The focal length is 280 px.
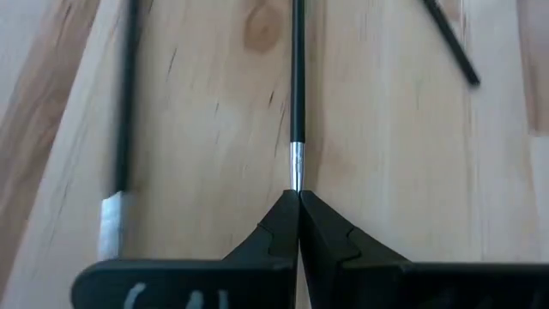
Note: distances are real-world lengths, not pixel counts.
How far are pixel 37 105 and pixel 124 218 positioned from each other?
4.8 cm

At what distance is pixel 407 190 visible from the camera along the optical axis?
0.394 ft

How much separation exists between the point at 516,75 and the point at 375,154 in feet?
0.340

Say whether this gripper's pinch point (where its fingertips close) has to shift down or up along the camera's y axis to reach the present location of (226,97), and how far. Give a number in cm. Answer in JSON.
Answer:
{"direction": "up", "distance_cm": 4.2}

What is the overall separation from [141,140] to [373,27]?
0.115 meters

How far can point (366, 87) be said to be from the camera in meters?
0.125

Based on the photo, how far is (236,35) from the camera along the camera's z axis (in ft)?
0.373

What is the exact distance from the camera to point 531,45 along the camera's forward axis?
15.8cm

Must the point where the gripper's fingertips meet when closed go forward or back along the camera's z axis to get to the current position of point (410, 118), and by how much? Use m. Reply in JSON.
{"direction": "forward", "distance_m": 0.018}

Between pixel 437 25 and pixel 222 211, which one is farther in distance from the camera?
pixel 437 25

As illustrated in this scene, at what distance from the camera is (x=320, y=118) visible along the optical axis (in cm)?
11.6

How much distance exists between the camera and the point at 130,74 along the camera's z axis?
10.1 centimetres

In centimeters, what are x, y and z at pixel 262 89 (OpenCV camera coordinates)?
(-0.6, -2.7, 11.2)

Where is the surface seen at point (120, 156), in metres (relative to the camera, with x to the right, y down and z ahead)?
(-0.053, 0.000, 0.095)

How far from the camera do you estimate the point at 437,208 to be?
0.402 feet

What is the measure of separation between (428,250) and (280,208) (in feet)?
0.245

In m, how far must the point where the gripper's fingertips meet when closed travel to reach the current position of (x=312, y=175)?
0.013

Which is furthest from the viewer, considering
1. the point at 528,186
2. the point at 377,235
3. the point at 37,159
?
the point at 528,186

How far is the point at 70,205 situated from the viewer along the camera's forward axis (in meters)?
0.089

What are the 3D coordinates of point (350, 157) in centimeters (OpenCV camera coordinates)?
(3.1, 0.0, 11.6)

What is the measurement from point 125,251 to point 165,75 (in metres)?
0.063

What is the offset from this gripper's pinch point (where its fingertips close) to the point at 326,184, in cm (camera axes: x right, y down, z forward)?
(1.0, -0.8, 0.2)

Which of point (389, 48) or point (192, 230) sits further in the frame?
point (389, 48)

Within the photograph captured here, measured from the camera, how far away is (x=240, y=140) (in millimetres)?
106

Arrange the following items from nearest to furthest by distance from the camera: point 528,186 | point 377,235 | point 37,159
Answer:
point 37,159 → point 377,235 → point 528,186

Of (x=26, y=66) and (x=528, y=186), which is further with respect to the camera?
(x=528, y=186)
